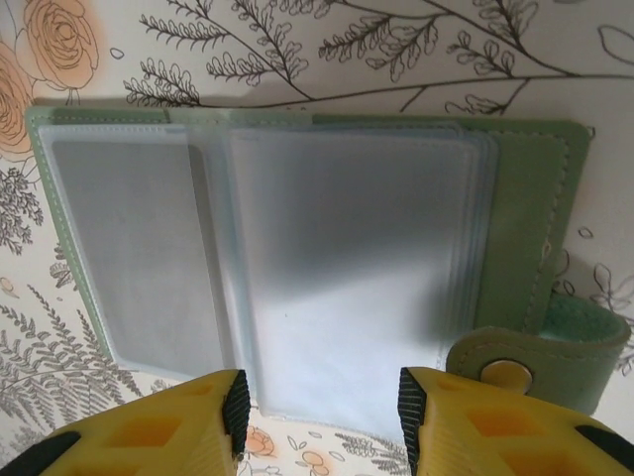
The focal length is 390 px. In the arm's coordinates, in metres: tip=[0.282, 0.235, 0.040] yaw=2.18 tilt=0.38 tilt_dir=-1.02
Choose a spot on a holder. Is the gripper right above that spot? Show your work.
Holder: at (297, 258)
Spot straight below the gripper: (352, 331)
Gap right in the image ≈ -0.015 m
Gap up in the image ≈ 0.022 m
Image right, in the arm's axes = (cos(yaw), sin(yaw)) = (cos(2.18), sin(2.18)) = (-0.572, 0.820)
Image up, in the arm's axes = (-sin(yaw), cos(yaw)) = (-0.820, -0.572)
Move = gap right × image right + gap up × image up = -0.015 × (-0.572, 0.820) + 0.022 × (-0.820, -0.572) = (-0.009, -0.025) m
Goal = tip + move = (0.282, 0.235) + (-0.009, -0.025) = (0.273, 0.210) m
Length of the move = √((-0.009)² + (-0.025)²) = 0.027 m
Lined up (within 0.02 m)? 0.027 ≥ 0.02, so no
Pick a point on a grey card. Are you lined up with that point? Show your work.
Grey card: at (129, 248)
Spot straight below the gripper: (352, 331)
Gap right in the image ≈ -0.074 m
Gap up in the image ≈ 0.016 m
Image right, in the arm's axes = (cos(yaw), sin(yaw)) = (cos(2.18), sin(2.18)) = (-0.572, 0.820)
Image up, in the arm's axes = (-sin(yaw), cos(yaw)) = (-0.820, -0.572)
Move = gap right × image right + gap up × image up = -0.074 × (-0.572, 0.820) + 0.016 × (-0.820, -0.572) = (0.029, -0.070) m
Goal = tip + move = (0.282, 0.235) + (0.029, -0.070) = (0.311, 0.165) m
Length of the move = √(0.029² + (-0.070)²) = 0.076 m
Lined up (within 0.02 m)? 0.076 ≥ 0.02, so no
